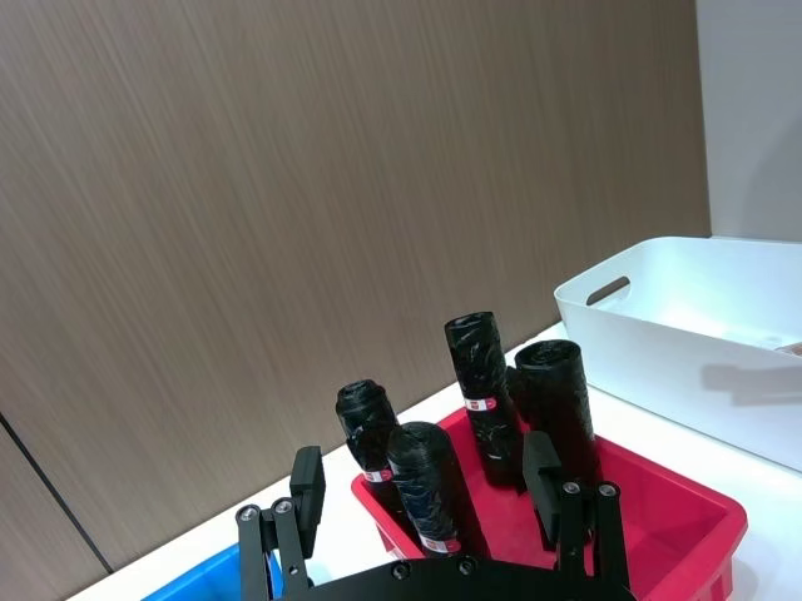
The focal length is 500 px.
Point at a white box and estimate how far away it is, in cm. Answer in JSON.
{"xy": [681, 343], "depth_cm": 42.4}
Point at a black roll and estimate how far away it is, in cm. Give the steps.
Location: (427, 475)
Edges: (405, 505), (465, 483)
Size in the image = √((465 - 405)² + (505 - 483)²) = 64 px
True size ≈ 4.0 cm
Distance from the camera = focal length × true size / size in the image = 500 × 4.0 / 64 = 31.2 cm
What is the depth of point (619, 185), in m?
0.75
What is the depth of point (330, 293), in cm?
57.0
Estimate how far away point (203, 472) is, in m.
0.54
